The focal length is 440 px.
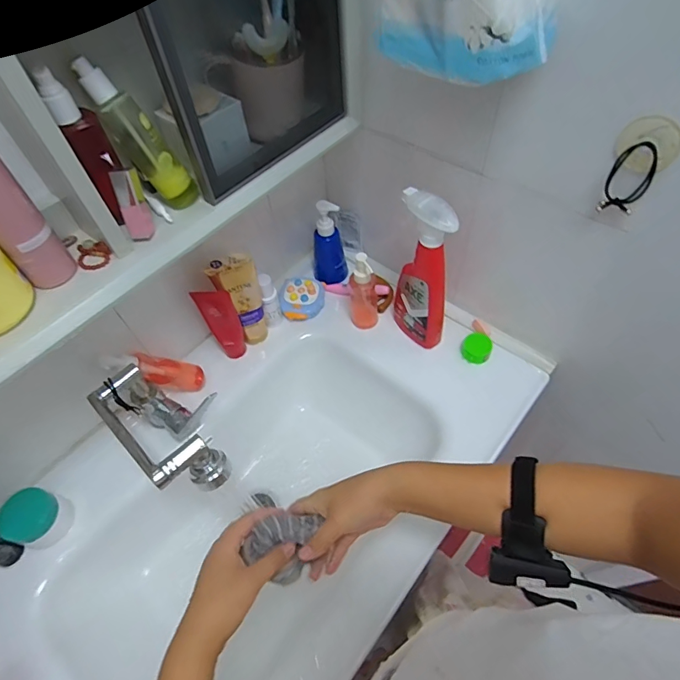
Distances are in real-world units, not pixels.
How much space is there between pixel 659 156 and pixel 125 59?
0.536m

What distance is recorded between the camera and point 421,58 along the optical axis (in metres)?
0.418

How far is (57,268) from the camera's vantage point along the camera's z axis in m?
0.431

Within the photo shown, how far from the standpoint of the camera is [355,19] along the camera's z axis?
1.645 ft

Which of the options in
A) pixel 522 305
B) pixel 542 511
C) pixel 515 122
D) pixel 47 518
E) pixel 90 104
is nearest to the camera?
pixel 542 511

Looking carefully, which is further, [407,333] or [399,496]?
[407,333]

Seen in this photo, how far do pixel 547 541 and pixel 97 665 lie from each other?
572 mm

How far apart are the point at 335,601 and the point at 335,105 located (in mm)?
649

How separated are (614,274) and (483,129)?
254 millimetres

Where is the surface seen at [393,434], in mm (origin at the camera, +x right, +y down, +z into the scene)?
(90, 160, 746)

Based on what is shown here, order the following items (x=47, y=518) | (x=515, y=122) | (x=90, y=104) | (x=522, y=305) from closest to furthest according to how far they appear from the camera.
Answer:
(x=90, y=104) → (x=515, y=122) → (x=47, y=518) → (x=522, y=305)

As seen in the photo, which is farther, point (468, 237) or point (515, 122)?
point (468, 237)

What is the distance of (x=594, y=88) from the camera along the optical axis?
1.402 ft

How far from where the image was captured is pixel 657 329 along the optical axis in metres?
0.596

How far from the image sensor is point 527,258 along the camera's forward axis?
2.135 feet

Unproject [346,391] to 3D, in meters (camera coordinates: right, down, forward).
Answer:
(0.012, 0.091, 0.785)

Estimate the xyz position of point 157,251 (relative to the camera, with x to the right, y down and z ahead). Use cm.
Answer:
(-20.1, -9.7, 48.3)

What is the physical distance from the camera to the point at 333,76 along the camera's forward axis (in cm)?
54.4

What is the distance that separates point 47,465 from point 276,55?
0.647m

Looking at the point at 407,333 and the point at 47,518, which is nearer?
the point at 47,518

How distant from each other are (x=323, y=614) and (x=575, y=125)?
0.656 m

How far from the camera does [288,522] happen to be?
45.3 centimetres

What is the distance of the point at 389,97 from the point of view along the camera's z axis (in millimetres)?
580
